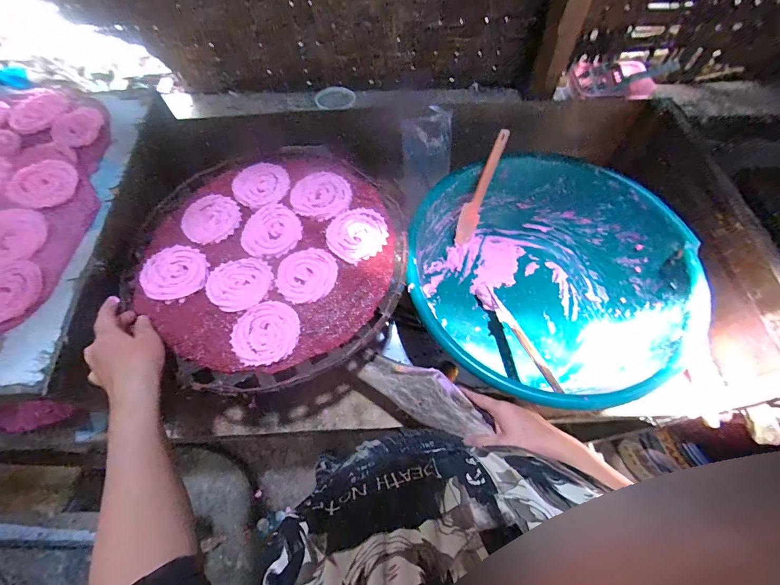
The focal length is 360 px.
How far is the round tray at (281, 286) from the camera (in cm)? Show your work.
Opposite edges: (120, 286), (404, 284)
Real size ≈ 39.4 cm
Size in pixels = √((404 − 120)² + (286 − 284)²) = 284 px
Distance from the camera = focal length × real size ÷ size in pixels = 360 × 39.4 ÷ 284 = 49.9 cm
